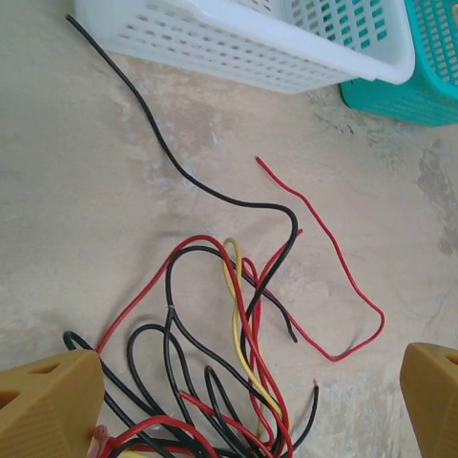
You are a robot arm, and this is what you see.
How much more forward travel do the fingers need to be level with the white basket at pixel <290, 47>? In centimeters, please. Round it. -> 16
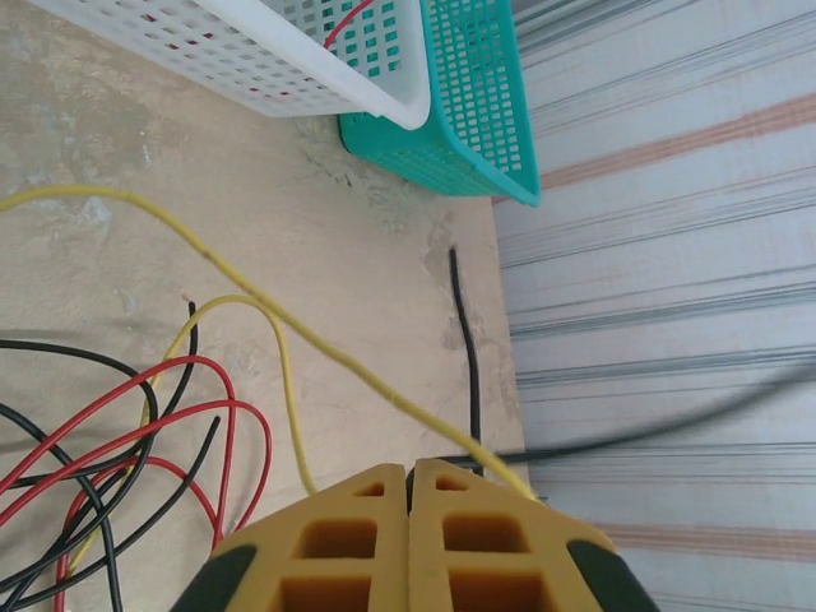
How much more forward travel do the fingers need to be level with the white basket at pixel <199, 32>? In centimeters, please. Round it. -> 18
